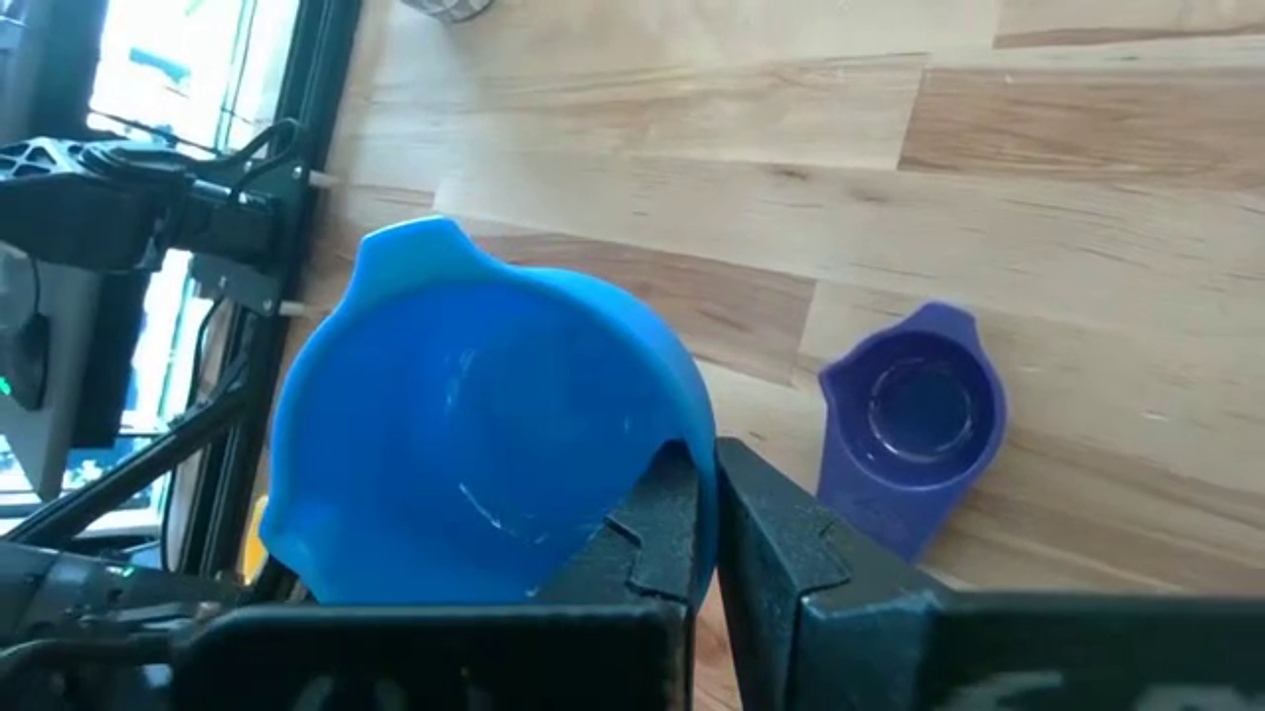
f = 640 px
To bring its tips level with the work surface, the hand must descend 14.1 centimetres.
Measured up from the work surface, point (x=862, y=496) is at 2.0 centimetres.
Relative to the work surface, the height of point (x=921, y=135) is 0.0 centimetres.
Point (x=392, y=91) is 0.0 centimetres above the work surface.
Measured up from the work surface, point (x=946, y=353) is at 1.9 centimetres.
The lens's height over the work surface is 23.5 centimetres.
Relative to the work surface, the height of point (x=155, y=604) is 15.3 centimetres.
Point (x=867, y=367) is 1.8 centimetres above the work surface.
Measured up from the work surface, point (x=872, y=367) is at 1.7 centimetres.
